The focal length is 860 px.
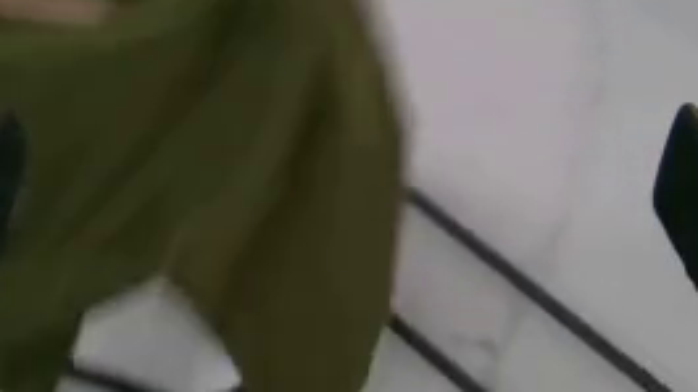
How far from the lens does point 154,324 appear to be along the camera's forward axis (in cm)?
103.5

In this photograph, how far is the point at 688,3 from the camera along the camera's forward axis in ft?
4.069

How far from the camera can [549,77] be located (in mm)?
1188

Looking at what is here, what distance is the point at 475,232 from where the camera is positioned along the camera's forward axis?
1.092 meters

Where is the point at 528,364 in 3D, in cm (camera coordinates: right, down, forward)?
(20.7, 19.5, 102.6)

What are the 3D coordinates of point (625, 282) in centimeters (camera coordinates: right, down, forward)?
(33.4, 10.3, 107.0)

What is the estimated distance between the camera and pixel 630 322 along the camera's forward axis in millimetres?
1050

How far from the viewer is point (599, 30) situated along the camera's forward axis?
1.220 meters

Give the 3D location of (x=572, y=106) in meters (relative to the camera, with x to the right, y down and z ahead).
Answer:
(0.299, -0.124, 1.169)

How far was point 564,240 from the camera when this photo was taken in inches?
42.92

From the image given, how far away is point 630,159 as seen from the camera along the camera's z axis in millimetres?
1140

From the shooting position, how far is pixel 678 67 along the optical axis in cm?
119.8
